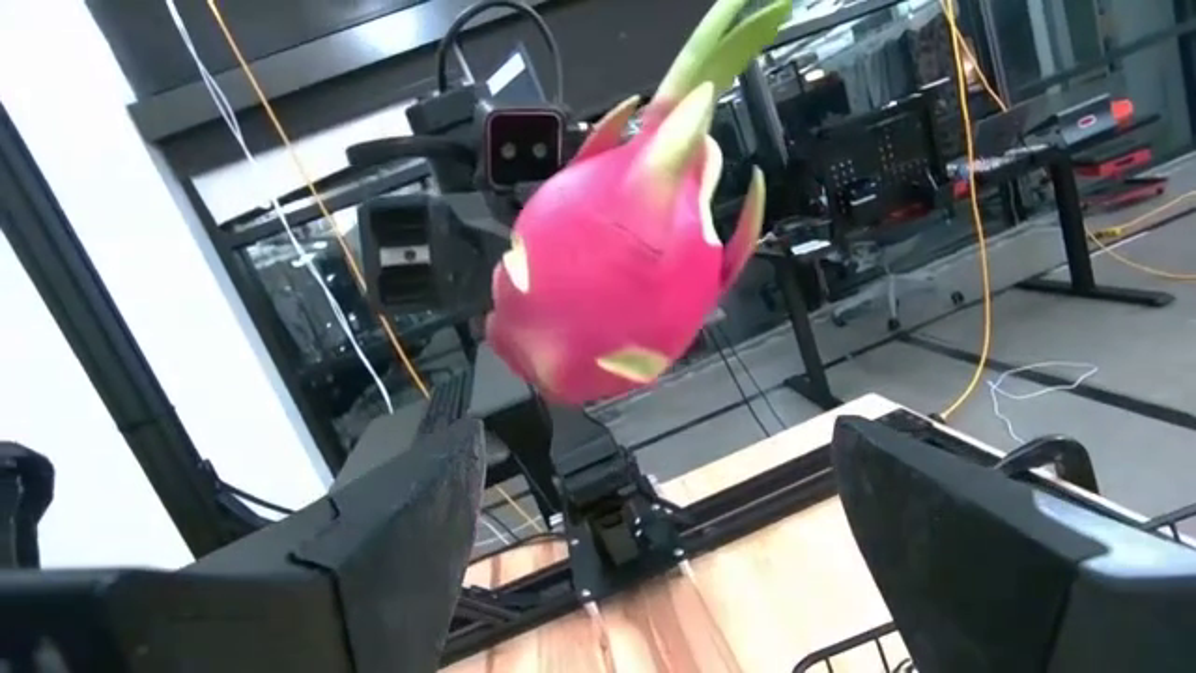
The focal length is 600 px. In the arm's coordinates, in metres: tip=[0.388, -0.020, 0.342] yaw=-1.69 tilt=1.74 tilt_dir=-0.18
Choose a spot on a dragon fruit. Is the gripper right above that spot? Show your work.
Dragon fruit: at (617, 281)
Going straight down, the gripper lands: below the picture
Error right in the picture: about -0.001 m
Error up in the picture: about 0.121 m
Picture right, in the arm's axes = (cos(yaw), sin(yaw)) = (cos(-1.69), sin(-1.69)) = (-0.119, -0.993)
Picture up, in the arm's axes = (-sin(yaw), cos(yaw)) = (0.993, -0.119)
Move = error right * picture right + error up * picture up = -0.001 * (-0.119, -0.993) + 0.121 * (0.993, -0.119) = (0.120, -0.013) m
New position = tip + move = (0.388, -0.020) + (0.120, -0.013) = (0.508, -0.033) m
Distance to move = sqrt(0.120^2 + (-0.013)^2) = 0.121 m
Lined up (within 0.02 m)? 0.121 >= 0.02, so no
